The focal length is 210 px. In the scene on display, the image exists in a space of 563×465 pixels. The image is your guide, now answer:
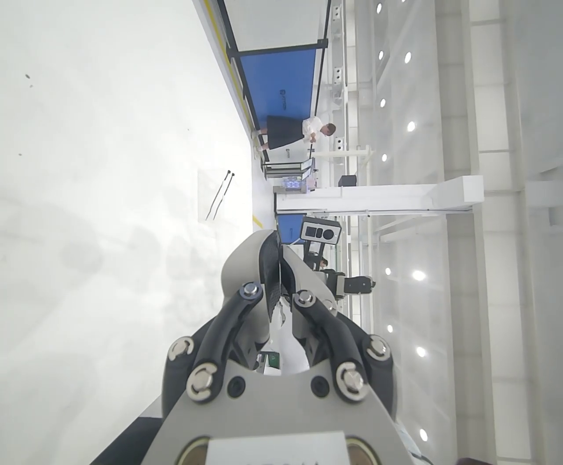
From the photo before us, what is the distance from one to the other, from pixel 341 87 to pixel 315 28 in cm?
278.8

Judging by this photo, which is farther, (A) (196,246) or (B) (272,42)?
(B) (272,42)

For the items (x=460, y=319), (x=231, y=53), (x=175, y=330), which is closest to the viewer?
(x=175, y=330)

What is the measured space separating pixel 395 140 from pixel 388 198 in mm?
1568

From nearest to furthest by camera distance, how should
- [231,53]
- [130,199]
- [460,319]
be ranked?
1. [130,199]
2. [231,53]
3. [460,319]

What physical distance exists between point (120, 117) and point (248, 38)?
7.564 ft

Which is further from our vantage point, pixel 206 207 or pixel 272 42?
pixel 272 42

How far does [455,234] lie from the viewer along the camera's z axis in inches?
97.00

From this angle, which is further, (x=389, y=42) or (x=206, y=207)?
(x=389, y=42)

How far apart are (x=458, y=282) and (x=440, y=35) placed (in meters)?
3.221

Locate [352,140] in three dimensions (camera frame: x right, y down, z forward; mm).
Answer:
(1628, -2185, 4256)

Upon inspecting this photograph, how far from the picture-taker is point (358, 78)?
159.76 inches

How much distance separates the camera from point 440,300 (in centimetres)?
264.3

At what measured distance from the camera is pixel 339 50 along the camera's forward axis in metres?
3.796

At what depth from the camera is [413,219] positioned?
3142 millimetres

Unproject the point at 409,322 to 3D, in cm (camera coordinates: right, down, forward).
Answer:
(216.4, 126.9, 324.3)

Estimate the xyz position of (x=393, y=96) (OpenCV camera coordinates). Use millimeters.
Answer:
(2003, -2527, 3387)

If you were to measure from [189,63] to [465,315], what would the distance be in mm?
3361

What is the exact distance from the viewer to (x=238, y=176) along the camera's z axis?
57.2 cm

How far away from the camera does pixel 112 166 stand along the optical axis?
0.187 metres

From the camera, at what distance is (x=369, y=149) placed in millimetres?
3864

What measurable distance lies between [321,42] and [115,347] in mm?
2455

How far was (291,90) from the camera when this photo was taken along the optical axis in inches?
86.55
